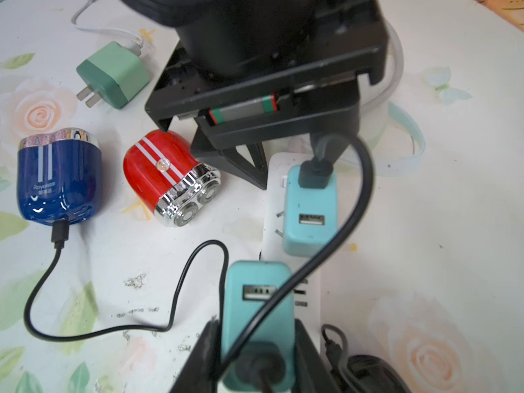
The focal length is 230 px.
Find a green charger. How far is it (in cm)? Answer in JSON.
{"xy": [114, 76], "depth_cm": 20.3}
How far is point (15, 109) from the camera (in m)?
0.221
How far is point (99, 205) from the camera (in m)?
0.190
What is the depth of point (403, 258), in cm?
17.7
